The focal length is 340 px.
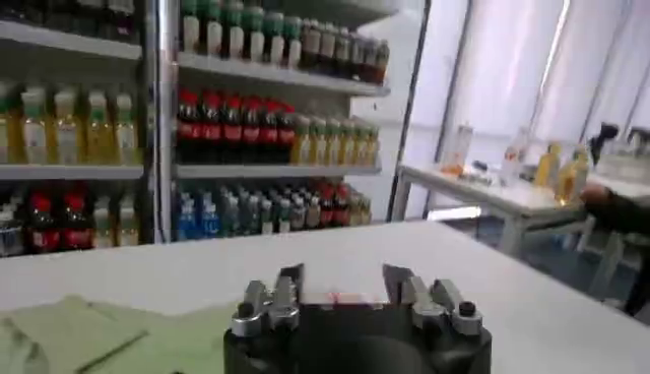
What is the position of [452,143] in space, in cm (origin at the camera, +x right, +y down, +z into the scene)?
(52.6, -19.8, 139.0)

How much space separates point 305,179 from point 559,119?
3028mm

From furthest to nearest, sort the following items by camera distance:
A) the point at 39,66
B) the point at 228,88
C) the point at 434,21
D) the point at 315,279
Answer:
the point at 434,21 → the point at 228,88 → the point at 39,66 → the point at 315,279

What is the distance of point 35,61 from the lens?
3.538 ft

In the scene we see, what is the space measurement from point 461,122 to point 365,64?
5.077 ft

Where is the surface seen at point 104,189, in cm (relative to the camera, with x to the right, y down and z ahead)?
(-78.6, -0.7, 117.8)

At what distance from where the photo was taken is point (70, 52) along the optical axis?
3.645 ft

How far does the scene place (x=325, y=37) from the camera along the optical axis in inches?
51.64

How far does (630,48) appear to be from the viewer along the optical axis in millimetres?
3433

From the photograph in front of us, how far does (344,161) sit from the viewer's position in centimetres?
148.4

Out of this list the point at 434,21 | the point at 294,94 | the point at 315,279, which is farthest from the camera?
the point at 434,21

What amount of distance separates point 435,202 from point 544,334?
8.189 ft

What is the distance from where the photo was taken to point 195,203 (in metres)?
1.283

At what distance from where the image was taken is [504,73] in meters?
2.784

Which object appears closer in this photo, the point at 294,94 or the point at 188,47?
the point at 188,47

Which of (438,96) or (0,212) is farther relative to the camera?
(438,96)

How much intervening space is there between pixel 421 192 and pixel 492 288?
231.0 centimetres

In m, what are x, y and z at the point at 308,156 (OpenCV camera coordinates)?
(-0.073, -0.145, 1.378)

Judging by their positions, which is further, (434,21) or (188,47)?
(434,21)

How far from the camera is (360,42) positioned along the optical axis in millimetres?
1394

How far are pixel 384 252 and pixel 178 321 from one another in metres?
0.333

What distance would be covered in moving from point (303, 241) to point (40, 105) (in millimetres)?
895

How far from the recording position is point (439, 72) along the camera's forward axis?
247.1 cm
